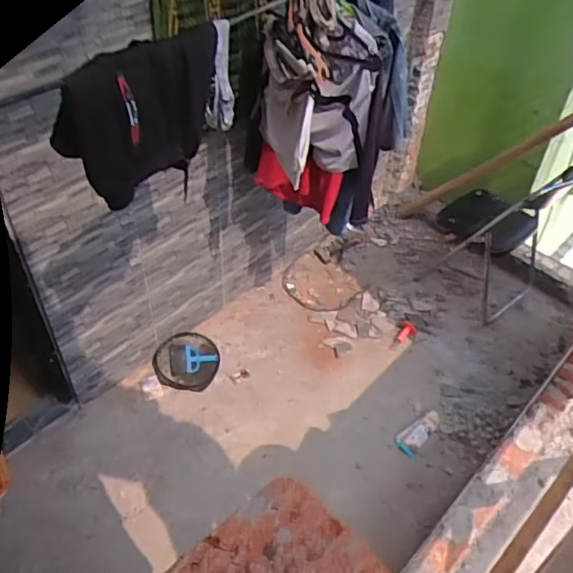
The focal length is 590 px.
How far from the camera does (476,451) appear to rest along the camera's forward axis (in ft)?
7.701

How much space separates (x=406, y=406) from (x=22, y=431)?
1509mm

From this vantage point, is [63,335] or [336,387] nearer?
[63,335]

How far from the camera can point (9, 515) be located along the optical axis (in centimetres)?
204.9

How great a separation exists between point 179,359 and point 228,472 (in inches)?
20.48

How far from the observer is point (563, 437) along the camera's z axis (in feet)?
8.031

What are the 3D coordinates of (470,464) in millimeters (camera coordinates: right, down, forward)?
(725, 701, 2314)

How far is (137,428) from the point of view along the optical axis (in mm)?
2350

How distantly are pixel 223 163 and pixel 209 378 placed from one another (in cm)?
91.2

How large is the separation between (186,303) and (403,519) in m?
1.219

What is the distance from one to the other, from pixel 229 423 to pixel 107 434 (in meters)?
0.477

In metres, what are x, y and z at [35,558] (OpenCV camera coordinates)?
(-0.848, 0.919, 1.990)

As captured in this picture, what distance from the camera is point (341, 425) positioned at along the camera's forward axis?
94.43 inches

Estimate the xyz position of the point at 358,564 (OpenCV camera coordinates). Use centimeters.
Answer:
(4.2, 16.3, 34.6)

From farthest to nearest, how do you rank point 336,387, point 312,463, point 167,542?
1. point 336,387
2. point 312,463
3. point 167,542

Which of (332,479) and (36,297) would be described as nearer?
(36,297)

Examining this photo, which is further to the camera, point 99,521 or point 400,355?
point 400,355

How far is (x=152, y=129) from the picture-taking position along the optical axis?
1045mm

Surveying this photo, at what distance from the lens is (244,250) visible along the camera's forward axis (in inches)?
104.53

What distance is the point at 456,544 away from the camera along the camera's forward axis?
1.864 metres

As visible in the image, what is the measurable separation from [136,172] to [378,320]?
1931 millimetres

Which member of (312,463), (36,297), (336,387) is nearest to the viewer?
(36,297)

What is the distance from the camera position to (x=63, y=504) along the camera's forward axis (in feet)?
7.002
